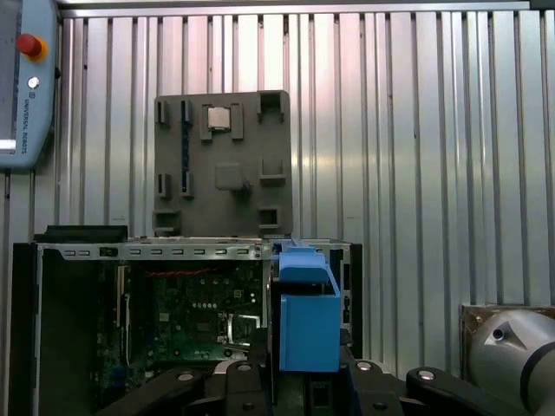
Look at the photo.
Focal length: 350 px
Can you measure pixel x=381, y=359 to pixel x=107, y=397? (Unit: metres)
0.402 m.

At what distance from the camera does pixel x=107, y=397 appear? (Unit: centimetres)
48.7 cm.

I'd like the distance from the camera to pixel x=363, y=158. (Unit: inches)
20.9 in.

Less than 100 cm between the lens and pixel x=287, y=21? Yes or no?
Yes.

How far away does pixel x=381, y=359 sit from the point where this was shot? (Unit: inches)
20.2 in.

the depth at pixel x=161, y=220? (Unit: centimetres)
49.2 cm.

